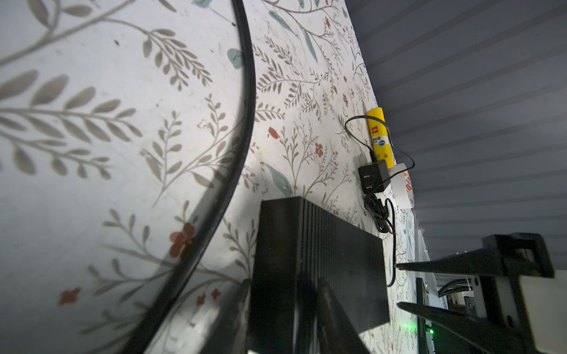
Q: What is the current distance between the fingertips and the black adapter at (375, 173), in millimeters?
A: 204
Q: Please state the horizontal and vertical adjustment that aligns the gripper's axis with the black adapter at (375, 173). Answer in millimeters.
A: 119 right, 22 down
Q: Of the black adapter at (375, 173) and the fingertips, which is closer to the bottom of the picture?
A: the fingertips
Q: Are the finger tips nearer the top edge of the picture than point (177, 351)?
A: yes
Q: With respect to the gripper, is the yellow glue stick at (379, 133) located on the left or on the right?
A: right
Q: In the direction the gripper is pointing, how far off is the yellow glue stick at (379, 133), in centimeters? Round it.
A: 26
